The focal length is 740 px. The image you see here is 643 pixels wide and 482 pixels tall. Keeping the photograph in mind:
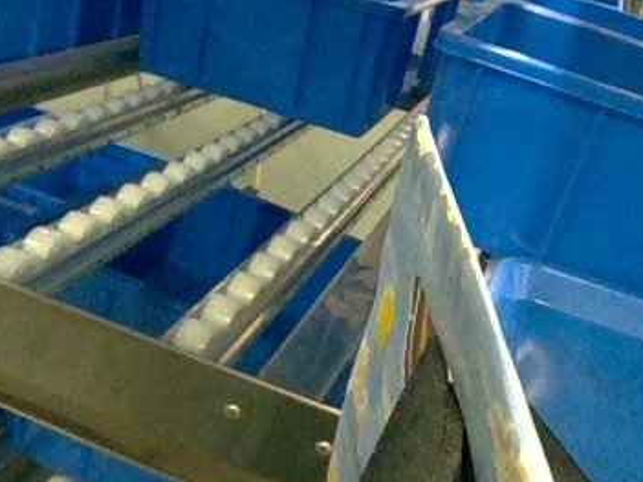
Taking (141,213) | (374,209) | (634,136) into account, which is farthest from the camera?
(374,209)

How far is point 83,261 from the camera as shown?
58.7 cm

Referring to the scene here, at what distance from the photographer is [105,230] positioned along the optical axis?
2.014ft

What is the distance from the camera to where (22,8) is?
781mm

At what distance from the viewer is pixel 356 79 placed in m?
0.83

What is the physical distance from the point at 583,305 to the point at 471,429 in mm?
520

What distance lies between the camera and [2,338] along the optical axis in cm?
46.7

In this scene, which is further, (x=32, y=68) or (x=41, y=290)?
(x=32, y=68)

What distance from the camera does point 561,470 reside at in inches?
2.79

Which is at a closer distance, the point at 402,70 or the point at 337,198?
the point at 337,198

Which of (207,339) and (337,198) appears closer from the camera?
(207,339)

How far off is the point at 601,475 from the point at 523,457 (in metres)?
0.40

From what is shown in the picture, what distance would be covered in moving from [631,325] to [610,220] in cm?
8.4

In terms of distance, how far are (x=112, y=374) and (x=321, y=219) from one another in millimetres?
282

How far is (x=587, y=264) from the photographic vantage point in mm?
568

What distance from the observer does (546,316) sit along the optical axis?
56.1 cm

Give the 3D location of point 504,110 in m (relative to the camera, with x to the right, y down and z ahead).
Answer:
(0.139, -0.098, 0.536)

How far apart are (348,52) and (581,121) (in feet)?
1.19

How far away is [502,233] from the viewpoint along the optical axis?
0.58 meters

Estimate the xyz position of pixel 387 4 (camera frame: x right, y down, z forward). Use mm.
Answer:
(73, -260, 783)

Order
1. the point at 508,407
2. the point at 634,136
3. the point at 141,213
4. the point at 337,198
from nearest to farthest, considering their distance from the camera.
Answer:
the point at 508,407 → the point at 634,136 → the point at 141,213 → the point at 337,198

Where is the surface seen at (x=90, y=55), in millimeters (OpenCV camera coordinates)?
(-269, -220, 876)

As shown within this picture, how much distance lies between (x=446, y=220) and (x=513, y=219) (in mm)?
483
